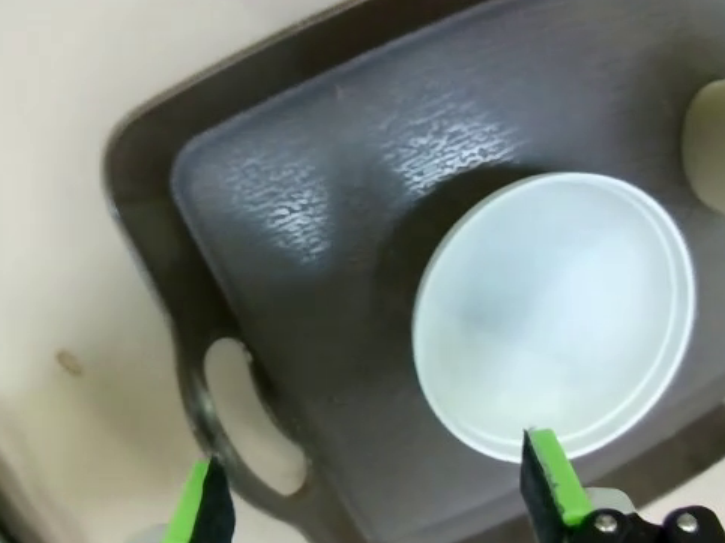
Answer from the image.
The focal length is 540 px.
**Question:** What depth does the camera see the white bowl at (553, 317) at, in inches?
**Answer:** about 9.0 in

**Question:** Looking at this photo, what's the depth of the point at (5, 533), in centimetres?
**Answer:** about 24.0 cm

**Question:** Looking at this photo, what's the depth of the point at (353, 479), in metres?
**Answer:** about 0.267 m

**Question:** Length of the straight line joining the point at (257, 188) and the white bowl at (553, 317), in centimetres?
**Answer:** about 13.8 cm

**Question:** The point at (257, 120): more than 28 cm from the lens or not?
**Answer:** no

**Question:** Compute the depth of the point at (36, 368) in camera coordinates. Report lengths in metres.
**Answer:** about 0.223 m

